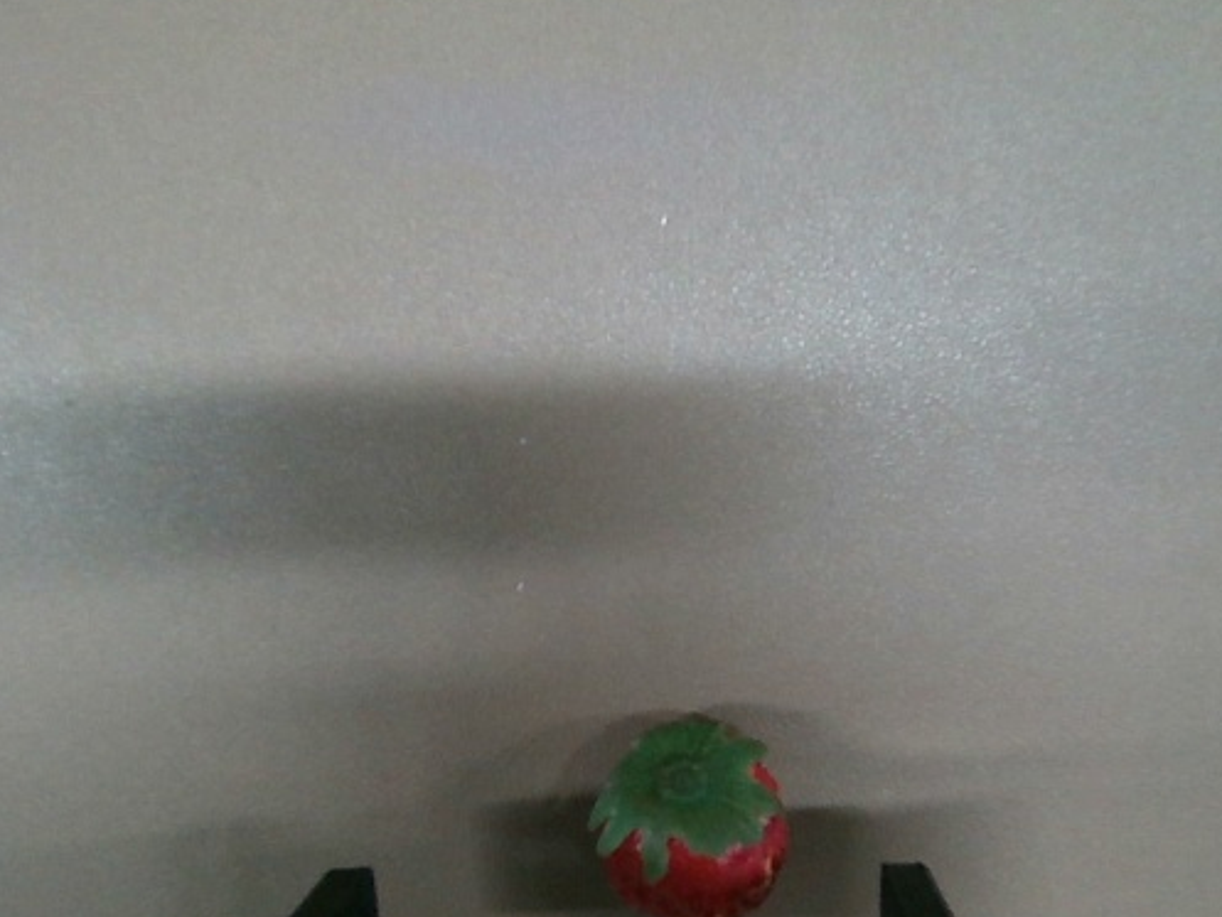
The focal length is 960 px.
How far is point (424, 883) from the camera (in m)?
0.163
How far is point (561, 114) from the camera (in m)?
0.143
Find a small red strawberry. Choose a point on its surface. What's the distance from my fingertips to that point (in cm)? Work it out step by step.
Where the fingertips would meet: pixel (632, 903), depth ≈ 16.4 cm
Small red strawberry: pixel (692, 817), depth ≈ 14.7 cm
Ahead = object depth − fingertip depth = 14.7 − 16.4 = -1.7 cm
Right of the fingertips ≈ 1.0 cm
Down from the fingertips ≈ -1.9 cm
Straight-line distance = √(ahead² + right² + down²) = √((-1.7)² + 1.0² + (-1.9)²) = 2.7 cm
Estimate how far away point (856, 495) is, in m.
0.155
